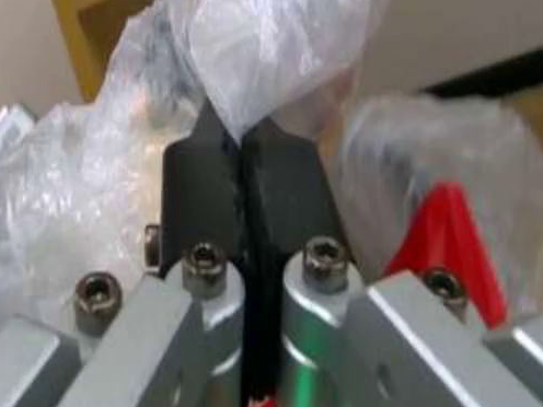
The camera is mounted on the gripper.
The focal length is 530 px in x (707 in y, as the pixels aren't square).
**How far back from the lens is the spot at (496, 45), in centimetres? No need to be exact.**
101 centimetres

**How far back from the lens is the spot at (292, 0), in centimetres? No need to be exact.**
13 centimetres

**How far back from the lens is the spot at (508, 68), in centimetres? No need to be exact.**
103 centimetres

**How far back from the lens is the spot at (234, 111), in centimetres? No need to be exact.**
14 centimetres

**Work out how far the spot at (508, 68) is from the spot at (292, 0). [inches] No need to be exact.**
39 inches

